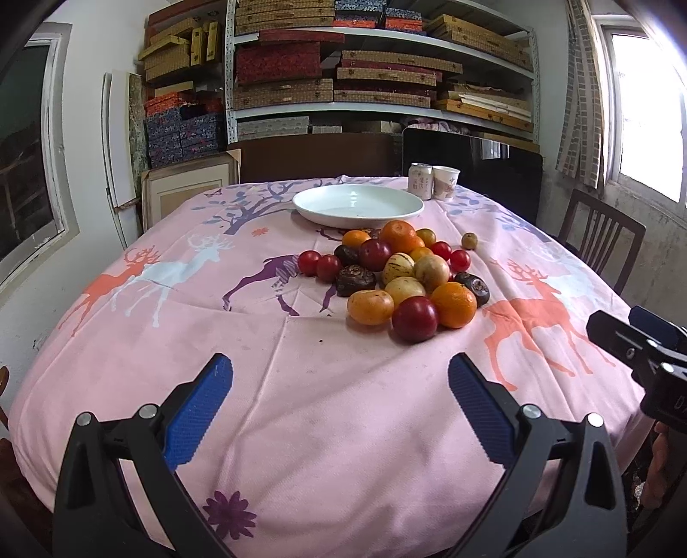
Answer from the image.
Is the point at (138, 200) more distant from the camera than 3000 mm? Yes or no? no
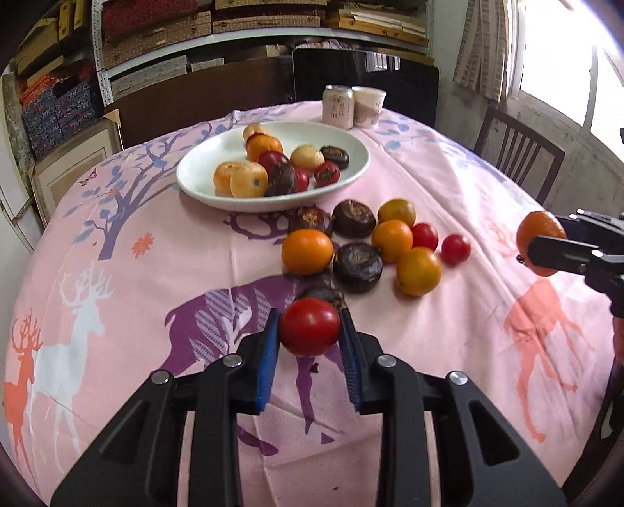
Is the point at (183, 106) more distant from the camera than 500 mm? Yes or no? yes
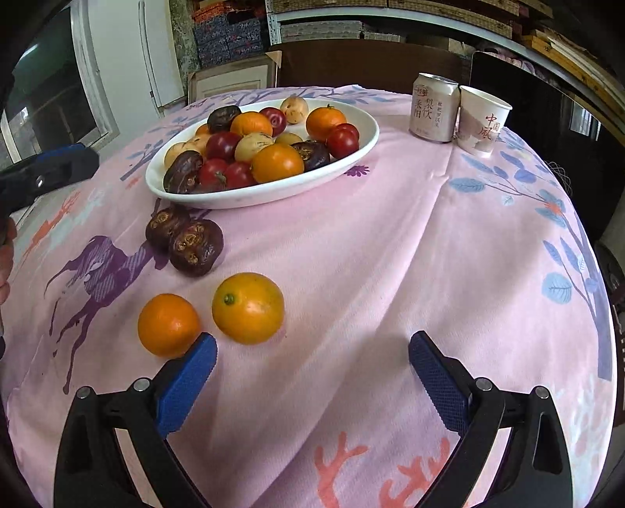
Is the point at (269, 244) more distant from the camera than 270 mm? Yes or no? no
